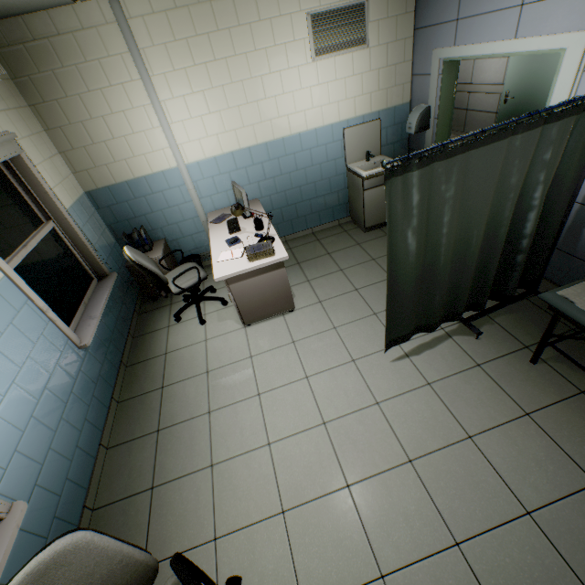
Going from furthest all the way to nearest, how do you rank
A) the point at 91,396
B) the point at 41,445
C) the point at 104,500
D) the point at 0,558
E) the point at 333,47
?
the point at 333,47
the point at 91,396
the point at 104,500
the point at 41,445
the point at 0,558

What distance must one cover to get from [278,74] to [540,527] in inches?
195

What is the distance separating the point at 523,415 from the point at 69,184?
5285 millimetres

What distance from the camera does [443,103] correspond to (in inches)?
152

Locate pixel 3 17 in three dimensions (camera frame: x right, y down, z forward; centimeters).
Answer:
(-282, -268, 285)

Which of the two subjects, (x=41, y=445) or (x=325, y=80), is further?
(x=325, y=80)

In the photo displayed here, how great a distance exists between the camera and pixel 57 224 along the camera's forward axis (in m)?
3.28

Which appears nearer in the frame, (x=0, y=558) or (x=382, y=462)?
(x=0, y=558)

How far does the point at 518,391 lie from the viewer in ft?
7.94

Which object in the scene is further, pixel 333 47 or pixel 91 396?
pixel 333 47

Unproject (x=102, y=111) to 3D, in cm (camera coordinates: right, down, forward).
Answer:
(-227, -217, 350)

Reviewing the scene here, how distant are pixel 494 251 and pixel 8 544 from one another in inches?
150

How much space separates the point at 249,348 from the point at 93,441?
1.63 meters

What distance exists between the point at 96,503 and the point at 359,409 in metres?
2.30

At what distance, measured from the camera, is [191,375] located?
3227mm

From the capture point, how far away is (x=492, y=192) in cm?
212

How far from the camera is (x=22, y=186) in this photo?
3004 millimetres

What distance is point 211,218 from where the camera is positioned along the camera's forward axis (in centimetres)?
428

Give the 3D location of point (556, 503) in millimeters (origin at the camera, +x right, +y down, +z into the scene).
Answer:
(1670, 1334, 1853)

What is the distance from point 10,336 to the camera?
215 centimetres

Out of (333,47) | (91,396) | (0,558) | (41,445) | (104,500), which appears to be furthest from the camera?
(333,47)

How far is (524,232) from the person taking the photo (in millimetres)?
2445

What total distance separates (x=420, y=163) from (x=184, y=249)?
391 cm
